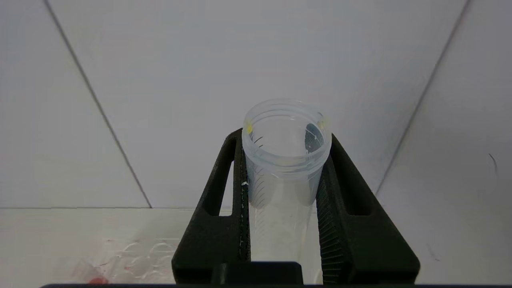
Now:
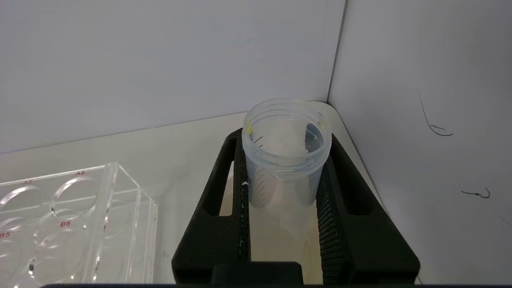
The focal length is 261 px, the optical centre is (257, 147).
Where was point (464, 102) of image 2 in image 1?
[447, 250]
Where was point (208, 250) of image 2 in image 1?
on the gripper
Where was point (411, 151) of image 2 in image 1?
[423, 263]
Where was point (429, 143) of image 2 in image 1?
[432, 262]
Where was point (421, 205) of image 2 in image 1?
out of view
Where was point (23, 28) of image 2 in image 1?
hidden
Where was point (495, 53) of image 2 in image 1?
[458, 236]
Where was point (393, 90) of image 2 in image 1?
[416, 227]
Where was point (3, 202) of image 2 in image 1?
hidden
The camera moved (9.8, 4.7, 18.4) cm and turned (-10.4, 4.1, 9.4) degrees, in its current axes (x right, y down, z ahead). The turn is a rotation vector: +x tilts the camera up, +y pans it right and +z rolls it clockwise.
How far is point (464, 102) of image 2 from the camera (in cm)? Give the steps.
Match in image 1: (447, 250)
Lens distortion: small
Corrected for the turn = (447, 250) rotated by (10.4, -4.1, -9.4) degrees = (422, 168)
Parallax in y = 168 - 102 = 66 px
Pixels from centre = 168 - 147 = 21 px
Depth = (focal length · move down - pixels from centre · move ahead) / parallax = (261 · 4.7 - 21 · 18.4) / 66 = (1226.7 - 386.4) / 66 = 840.3 / 66 = 12.7 cm
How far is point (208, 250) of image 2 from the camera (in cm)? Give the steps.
Match in image 1: it moves with the camera, so can't triangulate
Depth by eye ≈ 7.0 cm
